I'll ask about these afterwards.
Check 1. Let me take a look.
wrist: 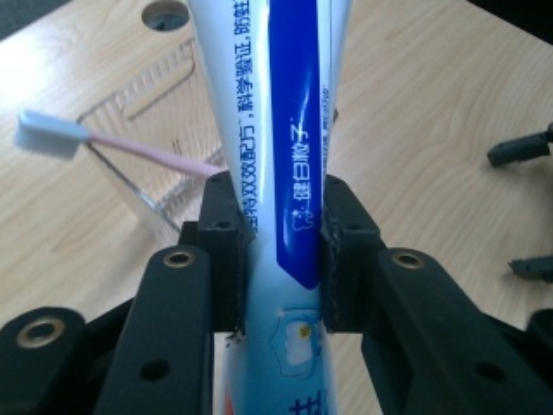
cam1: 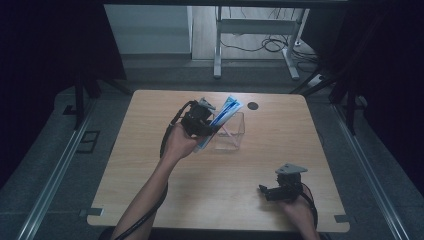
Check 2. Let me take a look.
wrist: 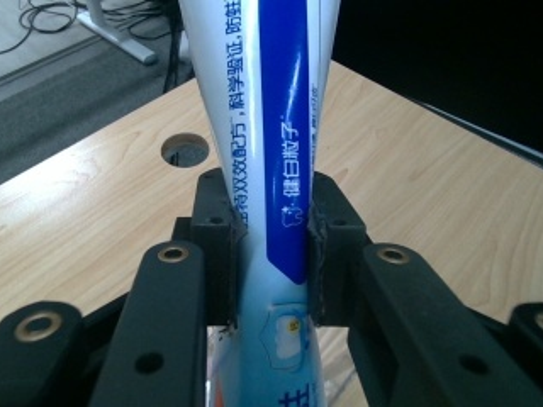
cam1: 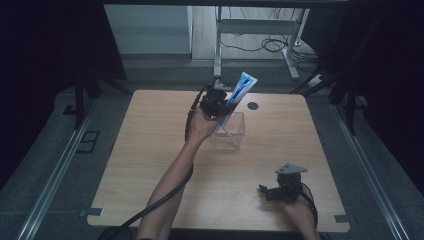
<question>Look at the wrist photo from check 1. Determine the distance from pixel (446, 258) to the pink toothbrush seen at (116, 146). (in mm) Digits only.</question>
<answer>247</answer>
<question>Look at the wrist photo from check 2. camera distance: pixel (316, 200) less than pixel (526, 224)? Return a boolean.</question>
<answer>True</answer>
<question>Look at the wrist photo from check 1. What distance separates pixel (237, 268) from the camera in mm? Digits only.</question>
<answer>84</answer>
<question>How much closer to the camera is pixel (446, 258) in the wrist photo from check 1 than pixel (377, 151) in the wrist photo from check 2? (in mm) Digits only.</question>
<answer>104</answer>
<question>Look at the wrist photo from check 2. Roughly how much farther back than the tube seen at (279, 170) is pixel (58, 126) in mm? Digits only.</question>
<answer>1080</answer>
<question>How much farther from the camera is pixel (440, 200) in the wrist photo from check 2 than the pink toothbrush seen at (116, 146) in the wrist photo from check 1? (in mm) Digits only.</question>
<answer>183</answer>
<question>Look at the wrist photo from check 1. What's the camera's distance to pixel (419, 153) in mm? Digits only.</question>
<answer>334</answer>
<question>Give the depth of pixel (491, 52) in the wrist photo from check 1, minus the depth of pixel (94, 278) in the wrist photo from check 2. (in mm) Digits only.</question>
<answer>122</answer>
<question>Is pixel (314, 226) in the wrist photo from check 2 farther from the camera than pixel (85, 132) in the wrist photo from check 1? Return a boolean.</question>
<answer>False</answer>
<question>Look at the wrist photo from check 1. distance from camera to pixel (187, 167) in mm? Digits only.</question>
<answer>219</answer>
